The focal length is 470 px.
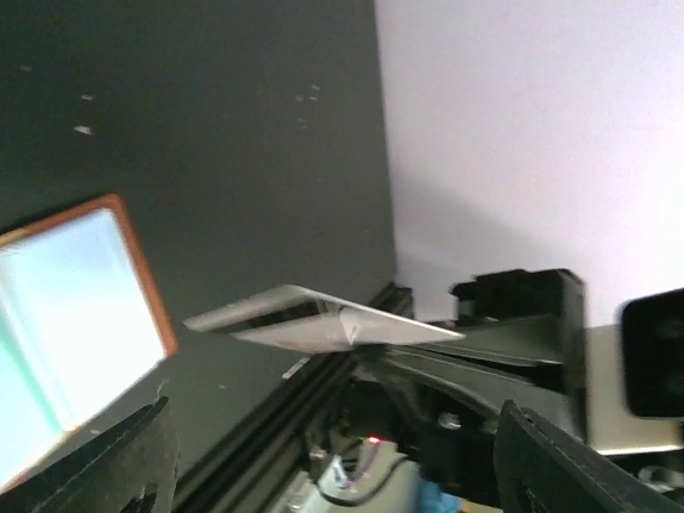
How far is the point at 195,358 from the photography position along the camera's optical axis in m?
0.319

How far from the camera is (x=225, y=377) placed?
13.73 inches

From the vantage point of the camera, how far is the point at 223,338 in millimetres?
346

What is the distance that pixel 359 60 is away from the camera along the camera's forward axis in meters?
0.592

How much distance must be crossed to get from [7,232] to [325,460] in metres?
0.380

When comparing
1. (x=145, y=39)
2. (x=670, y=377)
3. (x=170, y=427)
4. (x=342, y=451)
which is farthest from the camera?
(x=342, y=451)

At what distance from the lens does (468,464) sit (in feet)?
0.646

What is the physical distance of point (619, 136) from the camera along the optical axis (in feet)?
2.067

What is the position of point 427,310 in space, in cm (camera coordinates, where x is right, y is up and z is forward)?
(14.6, -9.1, 79.7)

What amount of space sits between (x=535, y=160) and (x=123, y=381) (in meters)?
0.617

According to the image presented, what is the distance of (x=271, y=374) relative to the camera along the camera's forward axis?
406 millimetres

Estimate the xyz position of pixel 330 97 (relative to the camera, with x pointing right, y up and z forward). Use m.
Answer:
(-0.013, 0.175, 0.516)

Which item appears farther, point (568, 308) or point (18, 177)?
point (18, 177)

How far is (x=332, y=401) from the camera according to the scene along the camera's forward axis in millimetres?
495

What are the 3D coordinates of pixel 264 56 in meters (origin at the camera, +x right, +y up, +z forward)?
(-0.066, 0.170, 0.399)

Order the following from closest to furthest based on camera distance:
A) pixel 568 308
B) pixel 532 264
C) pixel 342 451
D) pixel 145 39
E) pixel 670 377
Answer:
pixel 670 377 → pixel 568 308 → pixel 145 39 → pixel 342 451 → pixel 532 264

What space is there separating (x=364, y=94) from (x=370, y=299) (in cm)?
26.7

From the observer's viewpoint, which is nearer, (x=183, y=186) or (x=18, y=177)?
(x=18, y=177)

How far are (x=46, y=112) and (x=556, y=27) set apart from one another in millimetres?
632

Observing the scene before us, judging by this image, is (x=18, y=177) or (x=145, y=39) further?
(x=145, y=39)

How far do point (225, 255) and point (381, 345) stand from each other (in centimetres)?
22.6

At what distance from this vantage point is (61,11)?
0.233 m

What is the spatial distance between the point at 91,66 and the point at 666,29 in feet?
2.149
